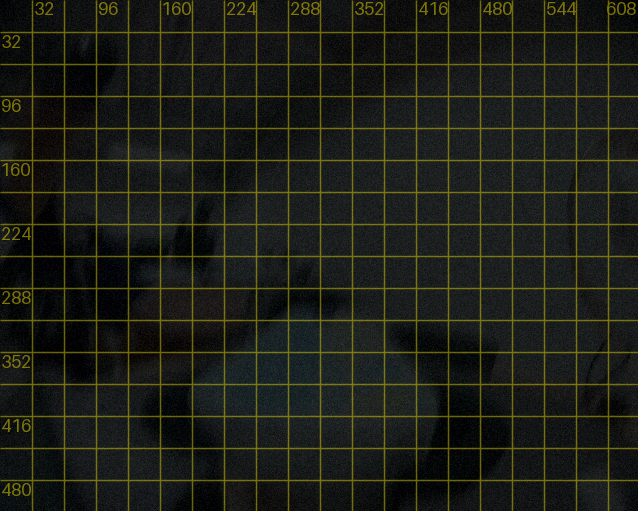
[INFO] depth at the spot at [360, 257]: 1.14 meters.
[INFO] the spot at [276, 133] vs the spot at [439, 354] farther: The spot at [276, 133].
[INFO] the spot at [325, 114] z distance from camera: 1.44 meters.
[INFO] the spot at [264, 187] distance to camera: 2.21 meters.
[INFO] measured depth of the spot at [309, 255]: 1.51 meters.
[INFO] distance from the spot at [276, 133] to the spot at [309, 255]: 1.61 meters.
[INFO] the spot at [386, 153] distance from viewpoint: 1.02 meters.
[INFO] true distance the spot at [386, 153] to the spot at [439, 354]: 1.11 meters.
